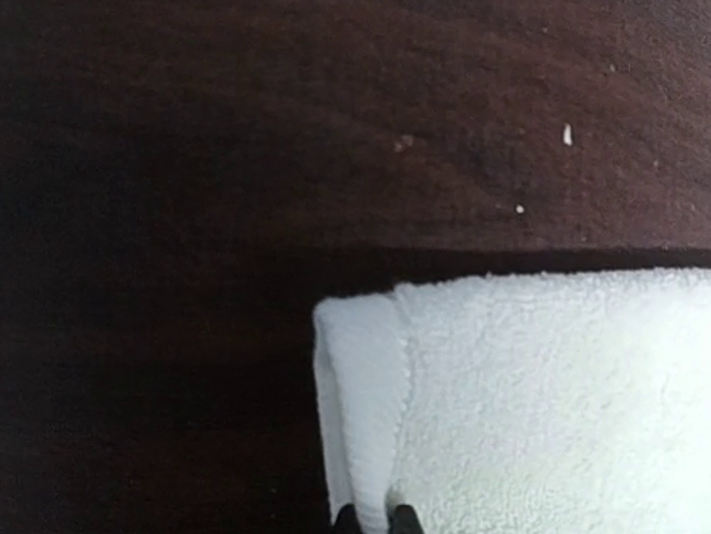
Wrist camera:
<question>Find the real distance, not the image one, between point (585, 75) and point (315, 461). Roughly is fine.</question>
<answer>around 0.10m</answer>
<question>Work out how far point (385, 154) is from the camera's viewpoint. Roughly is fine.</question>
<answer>around 0.10m</answer>
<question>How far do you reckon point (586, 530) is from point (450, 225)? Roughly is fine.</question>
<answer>around 0.09m</answer>
